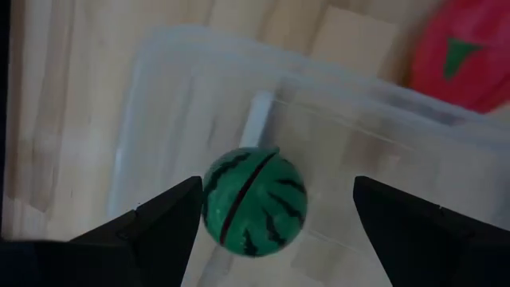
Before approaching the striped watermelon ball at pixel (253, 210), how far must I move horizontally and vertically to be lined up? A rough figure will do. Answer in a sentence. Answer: Slide 1 cm left and 1 cm down.
